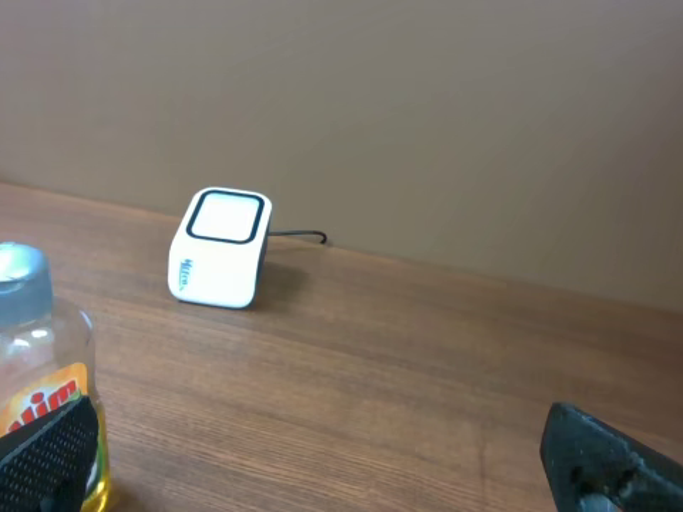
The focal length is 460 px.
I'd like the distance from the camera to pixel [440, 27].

51.4 centimeters

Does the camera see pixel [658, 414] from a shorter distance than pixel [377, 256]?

yes

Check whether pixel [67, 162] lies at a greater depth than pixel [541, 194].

yes

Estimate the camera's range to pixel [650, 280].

59.6 centimeters

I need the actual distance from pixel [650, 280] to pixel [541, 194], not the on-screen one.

18.2 centimeters

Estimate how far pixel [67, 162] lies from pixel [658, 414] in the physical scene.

78.0 centimeters

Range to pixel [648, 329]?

55.5 centimeters

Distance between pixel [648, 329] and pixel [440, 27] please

42.4 centimeters

